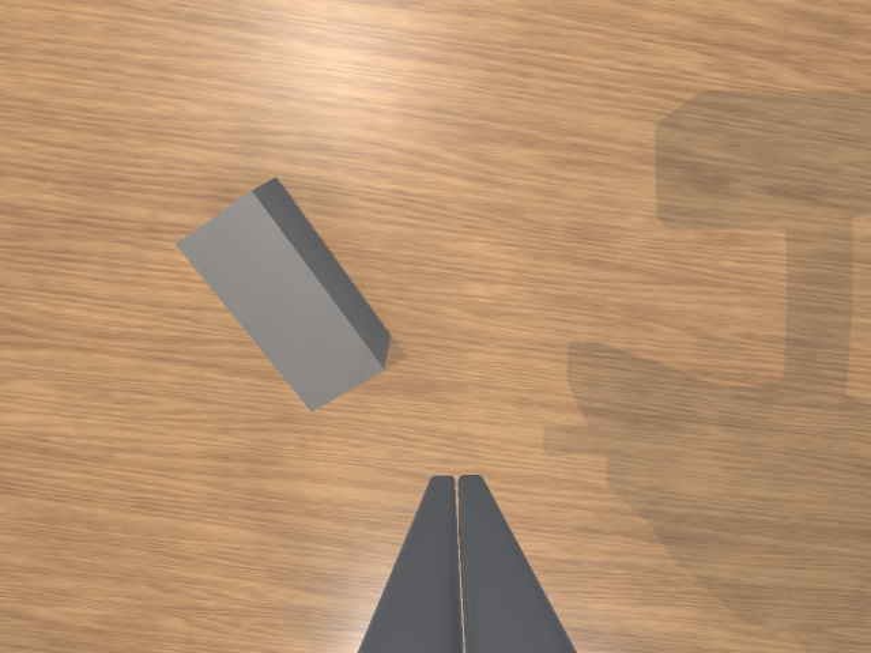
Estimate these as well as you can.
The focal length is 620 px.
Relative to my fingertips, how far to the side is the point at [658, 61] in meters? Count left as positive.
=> -0.10
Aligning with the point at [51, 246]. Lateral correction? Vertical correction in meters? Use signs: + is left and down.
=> (0.22, -0.01)
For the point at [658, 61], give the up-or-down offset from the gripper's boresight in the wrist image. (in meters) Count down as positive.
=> -0.10
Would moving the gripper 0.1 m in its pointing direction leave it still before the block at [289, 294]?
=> yes
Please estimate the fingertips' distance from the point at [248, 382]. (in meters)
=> 0.26
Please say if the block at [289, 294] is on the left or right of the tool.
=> left
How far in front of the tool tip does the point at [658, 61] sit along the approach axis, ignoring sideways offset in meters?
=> 0.22
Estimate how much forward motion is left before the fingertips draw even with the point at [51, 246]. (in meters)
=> 0.22
